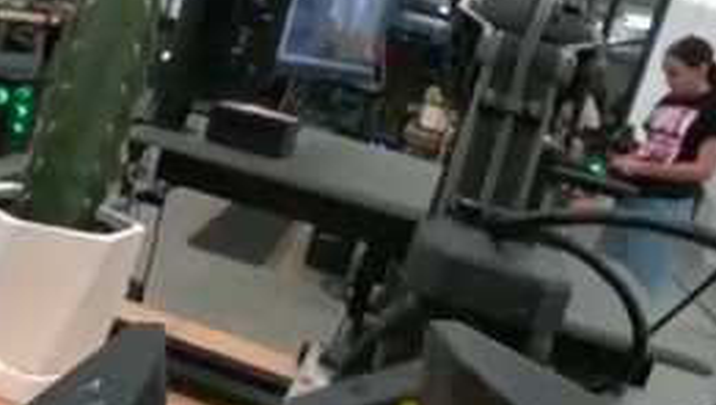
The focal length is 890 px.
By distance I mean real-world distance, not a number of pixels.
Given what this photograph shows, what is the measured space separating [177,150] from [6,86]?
4.18 m

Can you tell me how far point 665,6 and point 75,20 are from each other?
5.01 m

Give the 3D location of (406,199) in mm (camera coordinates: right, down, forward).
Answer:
(57, -3, 1190)

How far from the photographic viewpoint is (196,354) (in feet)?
2.60

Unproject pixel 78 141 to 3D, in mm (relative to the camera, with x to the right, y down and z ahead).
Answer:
(-209, -45, 646)

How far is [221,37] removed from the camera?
3.991 feet

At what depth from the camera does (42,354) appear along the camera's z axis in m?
0.64

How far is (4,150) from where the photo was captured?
192.81 inches

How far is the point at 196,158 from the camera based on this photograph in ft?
3.79

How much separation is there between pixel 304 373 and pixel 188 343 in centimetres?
11.1

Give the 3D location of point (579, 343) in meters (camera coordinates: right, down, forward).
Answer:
(0.253, 0.165, 1.094)

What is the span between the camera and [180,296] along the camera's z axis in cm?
325.4

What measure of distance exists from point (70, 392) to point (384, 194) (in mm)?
1113

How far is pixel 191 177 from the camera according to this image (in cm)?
116.5

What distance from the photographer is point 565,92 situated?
49.7 cm

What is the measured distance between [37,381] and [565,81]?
42.1 centimetres

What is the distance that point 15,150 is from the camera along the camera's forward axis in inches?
194.29

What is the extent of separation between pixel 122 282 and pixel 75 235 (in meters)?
0.07
